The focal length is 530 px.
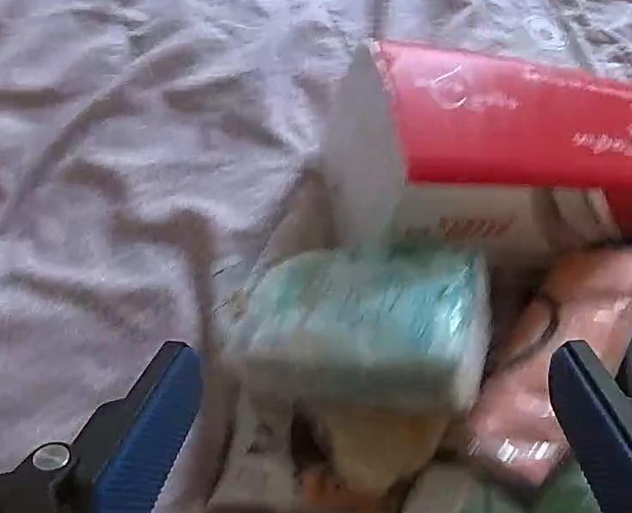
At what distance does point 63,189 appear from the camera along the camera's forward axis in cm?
20.0

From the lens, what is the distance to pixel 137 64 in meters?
0.228

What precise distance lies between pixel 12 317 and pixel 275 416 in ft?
0.343

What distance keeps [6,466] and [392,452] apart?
135 mm

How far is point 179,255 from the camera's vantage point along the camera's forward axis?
0.200 m

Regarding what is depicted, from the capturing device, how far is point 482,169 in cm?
15.9

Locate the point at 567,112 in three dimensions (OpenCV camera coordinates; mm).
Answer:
(96, -55, 181)

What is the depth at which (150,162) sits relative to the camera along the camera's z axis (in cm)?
21.3

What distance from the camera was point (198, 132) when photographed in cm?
22.4

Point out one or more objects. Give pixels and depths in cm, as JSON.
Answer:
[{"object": "green tissue pack", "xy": [364, 328], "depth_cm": 15.0}]

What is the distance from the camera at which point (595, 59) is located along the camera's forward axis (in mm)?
324

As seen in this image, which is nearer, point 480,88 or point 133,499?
point 133,499

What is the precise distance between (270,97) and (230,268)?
89mm

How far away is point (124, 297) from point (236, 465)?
73 millimetres

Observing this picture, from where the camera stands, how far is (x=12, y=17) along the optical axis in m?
0.219

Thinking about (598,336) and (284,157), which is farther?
(284,157)

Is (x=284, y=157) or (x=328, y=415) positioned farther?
(x=284, y=157)

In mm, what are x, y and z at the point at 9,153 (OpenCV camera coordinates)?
(-135, -41, 199)
